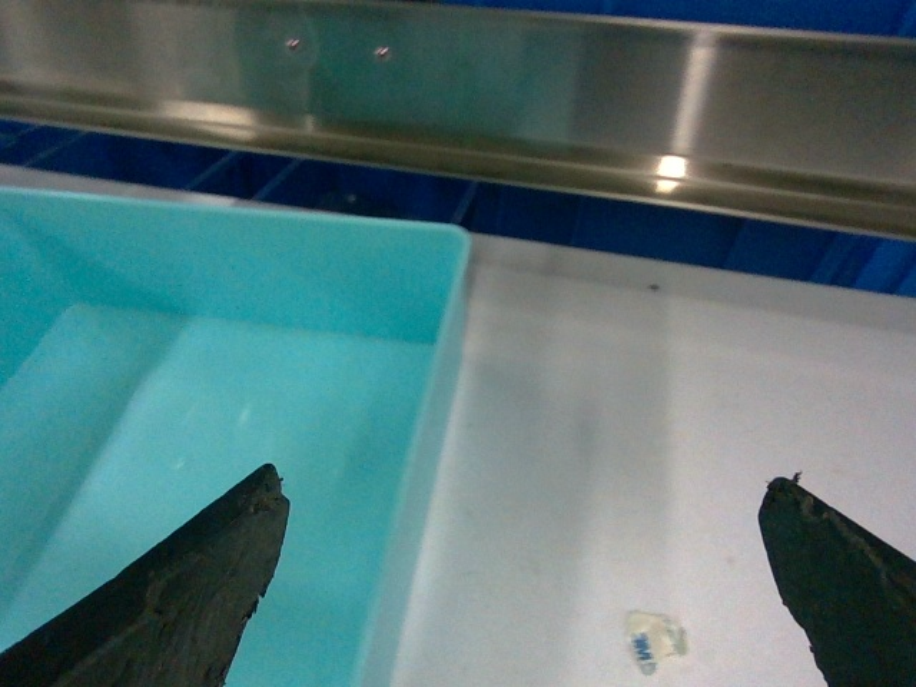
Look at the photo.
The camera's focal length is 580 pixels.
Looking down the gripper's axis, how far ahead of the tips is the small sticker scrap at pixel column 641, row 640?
9.2 centimetres.
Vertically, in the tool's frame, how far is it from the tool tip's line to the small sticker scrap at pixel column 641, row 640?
Down by 18.4 centimetres.
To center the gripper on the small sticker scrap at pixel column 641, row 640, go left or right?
Right.
